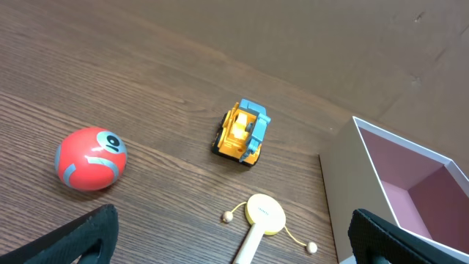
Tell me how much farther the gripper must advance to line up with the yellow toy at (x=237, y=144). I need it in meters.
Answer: About 0.188 meters.
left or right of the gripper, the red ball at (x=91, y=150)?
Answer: Left.
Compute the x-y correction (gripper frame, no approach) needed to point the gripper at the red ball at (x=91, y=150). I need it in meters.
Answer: 0.122 meters to the left, then 0.030 meters down.
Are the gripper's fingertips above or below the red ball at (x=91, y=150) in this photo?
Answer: Below.
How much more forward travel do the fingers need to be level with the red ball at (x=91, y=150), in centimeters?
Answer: About 10.3 centimeters.
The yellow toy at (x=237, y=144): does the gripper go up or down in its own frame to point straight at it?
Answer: Down.
